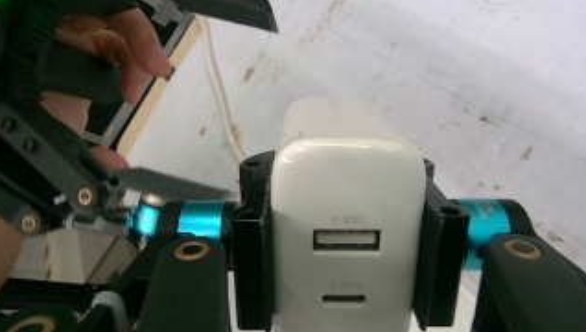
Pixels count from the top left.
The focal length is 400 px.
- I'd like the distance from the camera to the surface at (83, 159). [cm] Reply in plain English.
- I'd say 14.4 centimeters.
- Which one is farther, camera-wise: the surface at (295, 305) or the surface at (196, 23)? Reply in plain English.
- The surface at (196, 23) is further.
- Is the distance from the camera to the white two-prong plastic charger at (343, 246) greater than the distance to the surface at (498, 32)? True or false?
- false
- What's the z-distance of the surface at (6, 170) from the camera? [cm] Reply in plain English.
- The depth is 14.4 centimeters.
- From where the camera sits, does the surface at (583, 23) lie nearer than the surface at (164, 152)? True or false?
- true
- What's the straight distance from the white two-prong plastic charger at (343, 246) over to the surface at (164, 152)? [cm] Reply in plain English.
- That's roughly 41.5 centimeters.
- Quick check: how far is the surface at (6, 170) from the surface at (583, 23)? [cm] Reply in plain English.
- Close to 28.0 centimeters.
